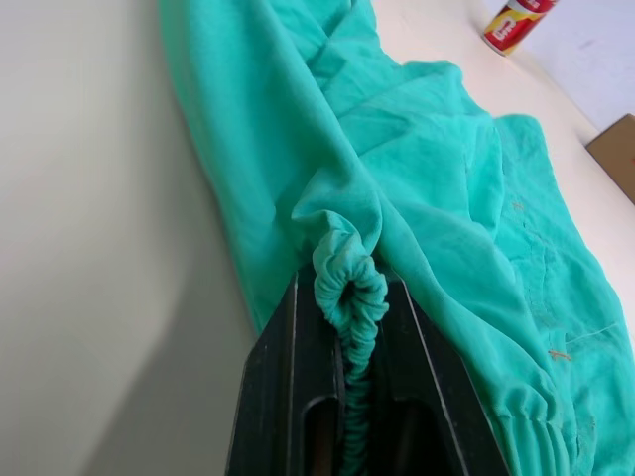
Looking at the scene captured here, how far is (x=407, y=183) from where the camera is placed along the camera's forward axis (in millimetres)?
139

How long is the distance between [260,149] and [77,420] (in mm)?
84

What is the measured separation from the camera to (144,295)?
11.4 centimetres

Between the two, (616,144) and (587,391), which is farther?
(616,144)

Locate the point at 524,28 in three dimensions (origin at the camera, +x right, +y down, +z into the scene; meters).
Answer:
(0.290, -0.291, 0.544)

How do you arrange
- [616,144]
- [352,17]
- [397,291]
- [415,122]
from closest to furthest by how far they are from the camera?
[397,291] < [415,122] < [352,17] < [616,144]

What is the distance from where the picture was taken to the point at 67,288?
0.106m

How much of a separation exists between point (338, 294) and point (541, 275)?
0.192 m

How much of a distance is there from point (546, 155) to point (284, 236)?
0.322m

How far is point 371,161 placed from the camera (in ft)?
0.449

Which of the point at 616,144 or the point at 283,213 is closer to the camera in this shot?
the point at 283,213

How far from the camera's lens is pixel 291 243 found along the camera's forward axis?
0.341ft

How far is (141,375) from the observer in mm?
101

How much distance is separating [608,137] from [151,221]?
0.566 metres

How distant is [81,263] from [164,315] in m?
0.028

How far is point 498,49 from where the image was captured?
1.859ft

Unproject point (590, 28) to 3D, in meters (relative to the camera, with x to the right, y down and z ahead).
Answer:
(0.436, -0.331, 0.620)

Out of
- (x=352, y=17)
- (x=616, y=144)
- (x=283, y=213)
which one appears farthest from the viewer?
(x=616, y=144)

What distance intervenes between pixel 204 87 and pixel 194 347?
8.2cm

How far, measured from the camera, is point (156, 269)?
119 millimetres

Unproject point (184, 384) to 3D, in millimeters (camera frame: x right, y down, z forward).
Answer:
(-35, 39, 104)

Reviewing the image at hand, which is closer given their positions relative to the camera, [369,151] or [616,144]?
[369,151]

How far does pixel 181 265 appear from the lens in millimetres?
121
